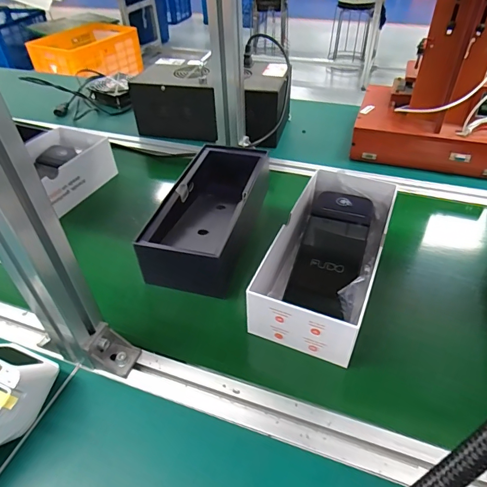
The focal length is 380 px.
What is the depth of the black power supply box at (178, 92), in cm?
82.8
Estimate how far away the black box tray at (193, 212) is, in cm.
56.2
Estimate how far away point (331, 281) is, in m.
0.46
